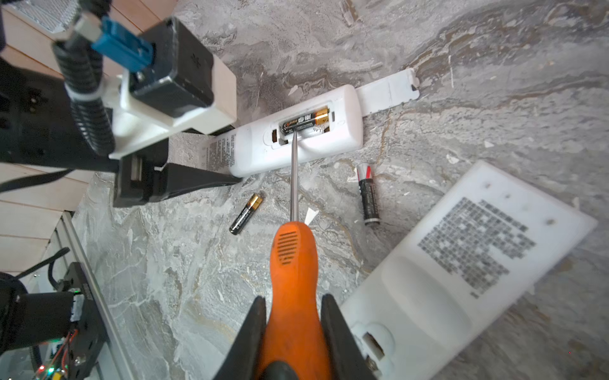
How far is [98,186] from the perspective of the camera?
1.476 ft

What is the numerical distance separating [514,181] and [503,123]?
0.043 m

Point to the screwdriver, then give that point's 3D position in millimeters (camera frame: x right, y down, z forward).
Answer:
(293,263), at (1, 29, 86)

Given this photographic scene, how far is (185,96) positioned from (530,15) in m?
0.214

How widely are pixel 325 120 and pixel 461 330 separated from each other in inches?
5.53

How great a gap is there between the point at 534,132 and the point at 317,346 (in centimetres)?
15.8

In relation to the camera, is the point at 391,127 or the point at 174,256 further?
the point at 174,256

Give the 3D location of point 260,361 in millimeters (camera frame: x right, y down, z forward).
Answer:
(-9, 50, 65)

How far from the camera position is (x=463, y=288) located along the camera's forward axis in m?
0.102

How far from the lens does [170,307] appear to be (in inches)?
9.10

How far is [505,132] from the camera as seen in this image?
0.126 metres

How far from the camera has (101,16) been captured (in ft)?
0.293

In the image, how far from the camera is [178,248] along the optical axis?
252mm

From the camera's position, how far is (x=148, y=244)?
289mm

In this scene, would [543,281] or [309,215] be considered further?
[309,215]

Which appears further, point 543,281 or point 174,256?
point 174,256

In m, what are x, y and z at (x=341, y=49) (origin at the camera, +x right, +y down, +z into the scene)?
(0.050, -0.127, 0.209)

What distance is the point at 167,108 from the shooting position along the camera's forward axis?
0.107m

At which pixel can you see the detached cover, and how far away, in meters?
(389,93), 0.168 meters
